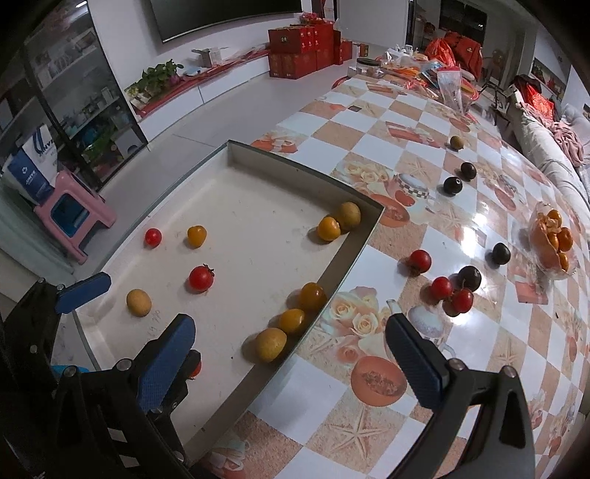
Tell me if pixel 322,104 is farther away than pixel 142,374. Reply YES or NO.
YES

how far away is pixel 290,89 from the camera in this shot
Approximately 154.5 cm

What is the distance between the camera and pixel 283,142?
Approximately 30.1 cm

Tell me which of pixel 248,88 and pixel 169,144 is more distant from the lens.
Pixel 248,88

